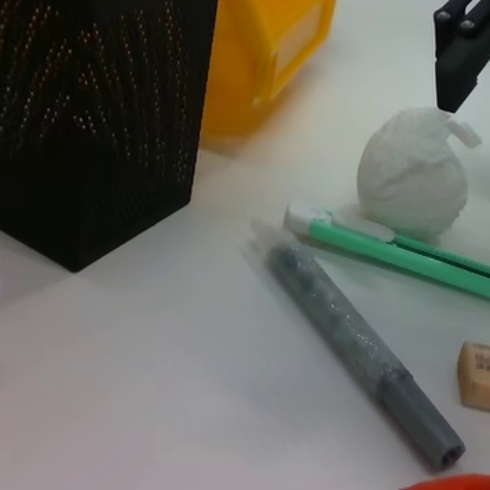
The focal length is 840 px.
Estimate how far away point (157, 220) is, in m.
0.354
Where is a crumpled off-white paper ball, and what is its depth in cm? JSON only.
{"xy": [412, 175], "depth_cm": 35.4}
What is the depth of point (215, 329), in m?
0.306
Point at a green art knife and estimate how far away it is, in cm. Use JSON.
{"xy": [435, 258], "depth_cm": 36.3}
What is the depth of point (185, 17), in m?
0.309
